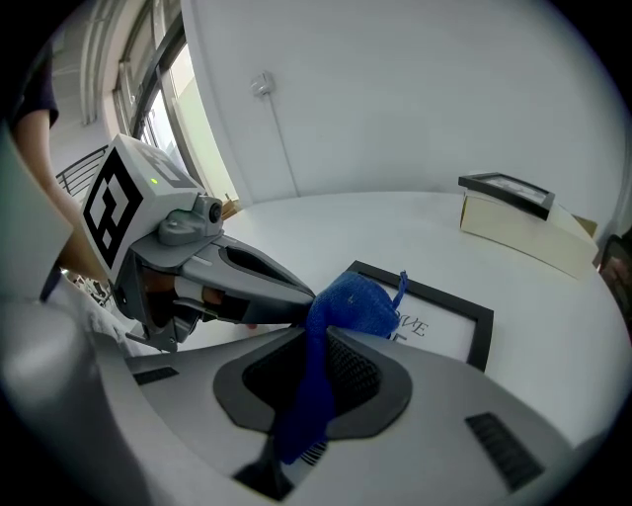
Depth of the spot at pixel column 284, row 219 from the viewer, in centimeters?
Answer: 42 centimeters
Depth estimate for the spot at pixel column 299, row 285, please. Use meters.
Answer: 0.13 meters
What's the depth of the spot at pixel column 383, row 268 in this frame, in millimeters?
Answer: 175 millimeters
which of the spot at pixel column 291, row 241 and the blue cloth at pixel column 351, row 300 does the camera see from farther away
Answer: the spot at pixel column 291, row 241
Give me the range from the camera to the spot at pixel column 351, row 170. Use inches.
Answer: 20 inches
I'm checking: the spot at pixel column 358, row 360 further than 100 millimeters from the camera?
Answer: no
